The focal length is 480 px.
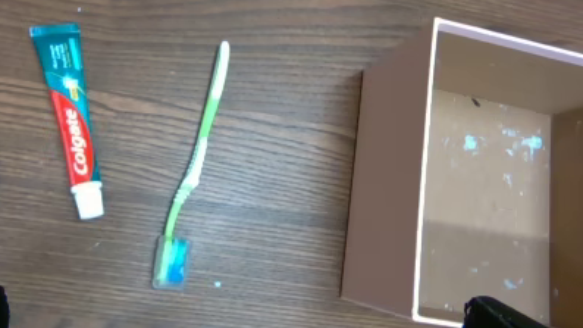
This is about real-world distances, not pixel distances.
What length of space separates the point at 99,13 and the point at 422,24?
10.85 inches

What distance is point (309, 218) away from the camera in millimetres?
374

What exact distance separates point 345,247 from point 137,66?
8.34 inches

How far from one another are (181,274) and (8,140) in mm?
155

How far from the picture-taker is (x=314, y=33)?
0.400m

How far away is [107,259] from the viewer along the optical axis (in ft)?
1.062

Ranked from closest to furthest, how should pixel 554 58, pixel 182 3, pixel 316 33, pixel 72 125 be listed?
pixel 72 125, pixel 554 58, pixel 182 3, pixel 316 33

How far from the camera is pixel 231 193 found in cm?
35.8

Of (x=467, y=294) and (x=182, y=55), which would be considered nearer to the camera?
(x=182, y=55)

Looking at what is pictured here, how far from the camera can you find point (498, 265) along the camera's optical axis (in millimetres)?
417

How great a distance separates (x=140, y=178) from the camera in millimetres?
338

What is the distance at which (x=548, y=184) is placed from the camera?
0.445 meters

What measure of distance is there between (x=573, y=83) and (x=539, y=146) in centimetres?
8.1

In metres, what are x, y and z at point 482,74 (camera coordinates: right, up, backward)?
(0.145, 0.069, -0.383)

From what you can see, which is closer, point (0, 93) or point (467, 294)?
point (0, 93)

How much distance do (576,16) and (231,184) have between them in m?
0.378

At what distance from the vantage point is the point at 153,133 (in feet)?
1.136

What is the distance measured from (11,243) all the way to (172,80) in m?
0.163

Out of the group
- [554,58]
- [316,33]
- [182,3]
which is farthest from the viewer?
[316,33]

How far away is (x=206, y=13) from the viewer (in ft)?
1.226

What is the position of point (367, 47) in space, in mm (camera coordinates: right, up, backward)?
(63, 99, -413)

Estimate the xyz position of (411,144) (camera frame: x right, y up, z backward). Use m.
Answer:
(0.074, 0.012, -0.310)

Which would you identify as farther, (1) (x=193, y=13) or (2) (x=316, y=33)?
(2) (x=316, y=33)
